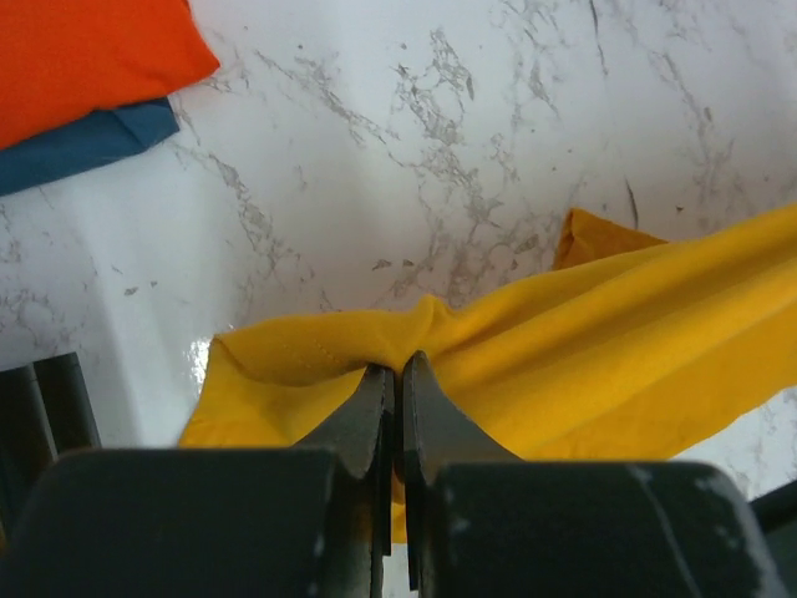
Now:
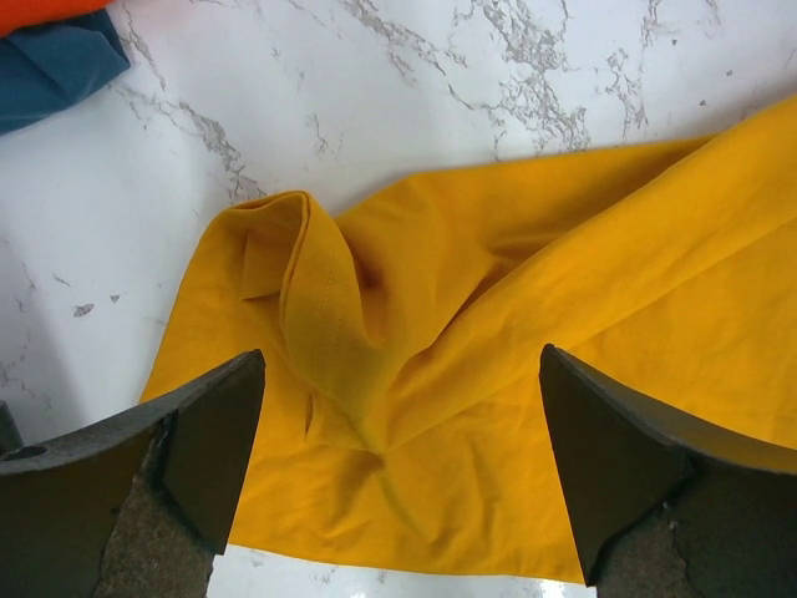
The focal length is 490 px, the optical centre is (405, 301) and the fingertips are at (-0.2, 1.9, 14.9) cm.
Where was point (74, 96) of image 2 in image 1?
[146, 146]
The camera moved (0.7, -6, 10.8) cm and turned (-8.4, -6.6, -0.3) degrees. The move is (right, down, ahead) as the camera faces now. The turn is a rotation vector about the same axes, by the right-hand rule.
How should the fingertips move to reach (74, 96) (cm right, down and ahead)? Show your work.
Match in image 1: (146, 146)
Lens distortion: small
Corrected for the turn = (146, 146) rotated by (8.4, 6.6, 0.3) degrees = (203, 72)
Parallax in x = 203 - 74 = 129 px
Pixels from centre = 203 - 405 = -202 px
Depth = (focal length * move right - pixels from centre * move ahead) / parallax = (490 * 0.7 - (-202) * 10.8) / 129 = (343 - (-2181.6)) / 129 = 2524.6 / 129 = 19.6 cm
Right of the camera ≈ -13.5 cm
Down from the camera ≈ -8.3 cm
Offset = (right, down, depth) - fingertips = (-13.5, -8.3, 19.6) - (-0.2, 1.9, 14.9) = (-13.3, -10.2, 4.7) cm
Is that point where the fingertips would close? no
